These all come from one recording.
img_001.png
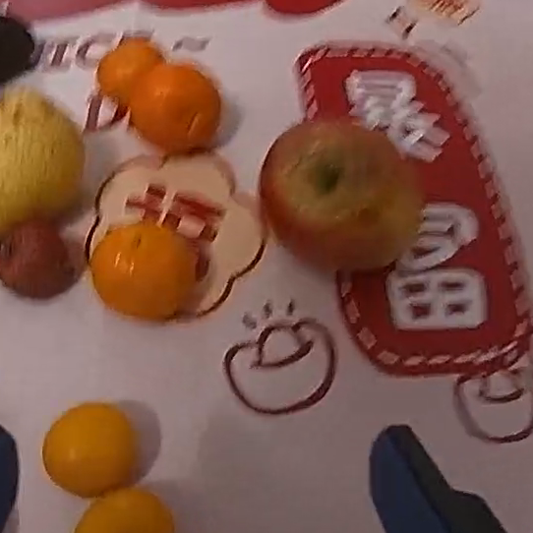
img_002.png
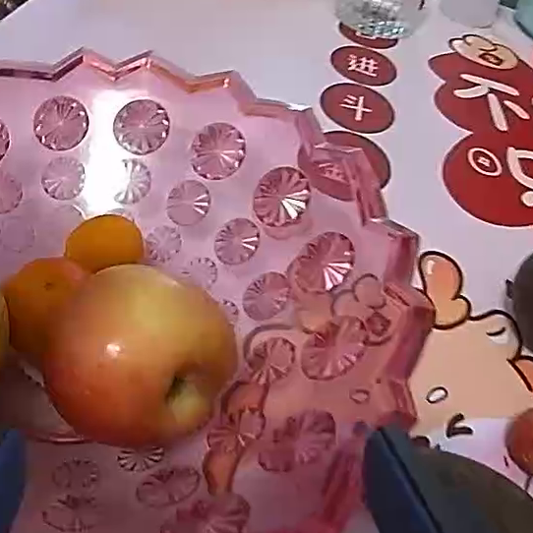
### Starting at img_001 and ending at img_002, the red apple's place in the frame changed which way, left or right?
left

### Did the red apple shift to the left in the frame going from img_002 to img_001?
no

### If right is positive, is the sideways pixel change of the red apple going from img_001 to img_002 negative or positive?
negative

